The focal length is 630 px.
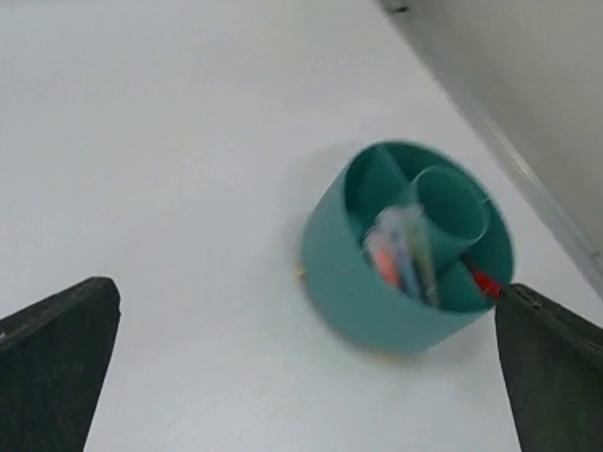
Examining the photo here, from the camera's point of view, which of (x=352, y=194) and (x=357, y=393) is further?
(x=352, y=194)

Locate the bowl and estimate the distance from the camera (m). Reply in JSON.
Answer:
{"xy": [373, 261], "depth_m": 0.409}

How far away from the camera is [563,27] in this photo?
0.70 m

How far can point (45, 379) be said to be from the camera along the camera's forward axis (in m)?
0.12

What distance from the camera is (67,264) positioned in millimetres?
423

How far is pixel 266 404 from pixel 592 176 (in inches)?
19.98

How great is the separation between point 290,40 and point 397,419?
0.39 metres

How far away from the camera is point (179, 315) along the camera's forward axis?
0.44 metres

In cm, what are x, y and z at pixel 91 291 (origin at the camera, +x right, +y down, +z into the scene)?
(-4.6, 1.4, 13.9)

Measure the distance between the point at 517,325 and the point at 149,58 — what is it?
1.590 ft

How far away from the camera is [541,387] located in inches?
4.58

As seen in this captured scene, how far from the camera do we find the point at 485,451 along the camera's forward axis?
476 millimetres

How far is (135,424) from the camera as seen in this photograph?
1.266ft

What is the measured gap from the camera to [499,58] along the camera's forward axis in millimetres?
771

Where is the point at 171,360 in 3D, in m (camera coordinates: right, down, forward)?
(-0.085, 0.089, 0.417)

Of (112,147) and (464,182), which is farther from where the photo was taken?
(112,147)

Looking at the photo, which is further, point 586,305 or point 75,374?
point 586,305

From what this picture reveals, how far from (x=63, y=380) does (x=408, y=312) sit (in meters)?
0.32
